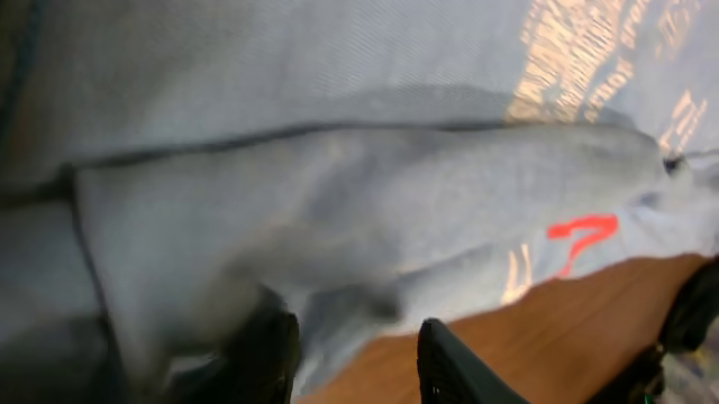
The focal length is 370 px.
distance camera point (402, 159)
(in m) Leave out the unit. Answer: 0.093
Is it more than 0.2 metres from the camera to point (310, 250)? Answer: no
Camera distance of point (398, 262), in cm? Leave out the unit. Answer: 9.7
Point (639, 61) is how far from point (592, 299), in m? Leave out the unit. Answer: 0.184
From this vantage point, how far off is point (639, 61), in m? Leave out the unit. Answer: 0.164
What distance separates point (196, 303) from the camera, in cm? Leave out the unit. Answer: 7.8
